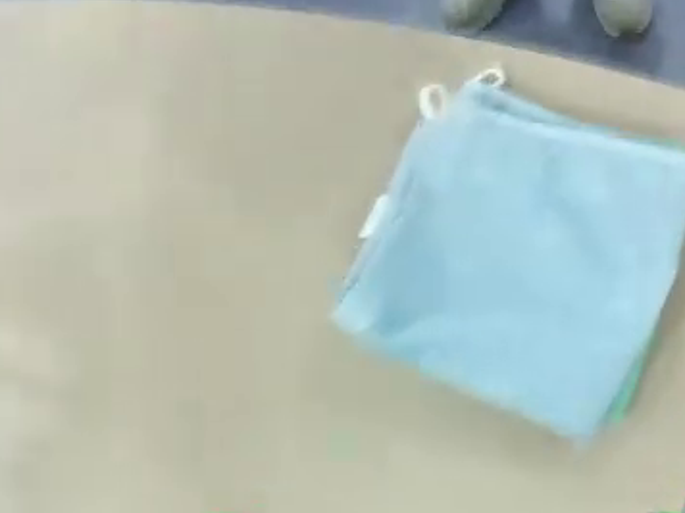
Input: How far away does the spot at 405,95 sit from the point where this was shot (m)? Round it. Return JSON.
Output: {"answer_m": 0.51}
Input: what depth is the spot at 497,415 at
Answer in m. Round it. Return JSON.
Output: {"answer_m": 0.45}
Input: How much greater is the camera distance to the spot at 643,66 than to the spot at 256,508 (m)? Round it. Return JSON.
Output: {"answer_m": 0.75}
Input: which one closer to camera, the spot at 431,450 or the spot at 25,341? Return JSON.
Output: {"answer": "spot at 431,450"}
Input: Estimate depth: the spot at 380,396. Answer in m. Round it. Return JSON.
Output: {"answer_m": 0.49}
